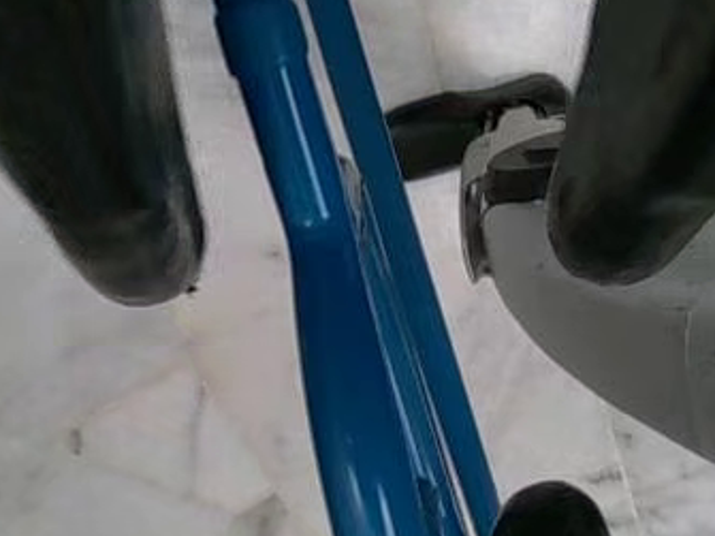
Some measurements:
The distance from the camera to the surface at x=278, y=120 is 11.5 centimetres.
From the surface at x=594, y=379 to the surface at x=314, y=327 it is 28.9 centimetres.
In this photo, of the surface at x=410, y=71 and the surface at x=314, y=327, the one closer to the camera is the surface at x=314, y=327.
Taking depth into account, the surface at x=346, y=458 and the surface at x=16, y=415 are 84.7 centimetres apart.
